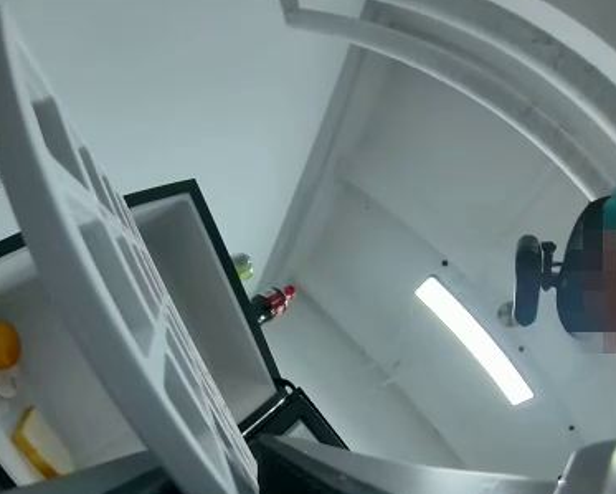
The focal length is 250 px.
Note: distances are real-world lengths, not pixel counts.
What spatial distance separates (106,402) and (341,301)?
2.80m

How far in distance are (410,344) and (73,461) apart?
9.382ft

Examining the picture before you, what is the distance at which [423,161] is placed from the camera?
2.01m

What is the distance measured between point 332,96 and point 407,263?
1.51 metres

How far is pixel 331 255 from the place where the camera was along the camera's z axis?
9.453ft

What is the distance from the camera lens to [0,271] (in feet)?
0.56

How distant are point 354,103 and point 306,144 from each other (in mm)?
664

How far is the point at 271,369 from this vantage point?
39.9cm

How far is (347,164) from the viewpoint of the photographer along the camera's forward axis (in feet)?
7.69

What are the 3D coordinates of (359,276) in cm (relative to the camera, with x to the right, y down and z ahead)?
(55.1, 30.4, 273.8)

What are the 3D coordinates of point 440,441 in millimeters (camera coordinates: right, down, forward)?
(1782, 2178, 2431)

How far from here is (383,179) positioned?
2.21m

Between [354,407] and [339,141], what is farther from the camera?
[354,407]

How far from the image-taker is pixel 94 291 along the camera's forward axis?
1.39 inches

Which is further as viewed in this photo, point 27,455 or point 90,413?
point 90,413

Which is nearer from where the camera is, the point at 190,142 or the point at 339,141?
the point at 190,142

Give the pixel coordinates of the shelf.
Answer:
[114, 313]

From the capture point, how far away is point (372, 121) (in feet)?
7.01
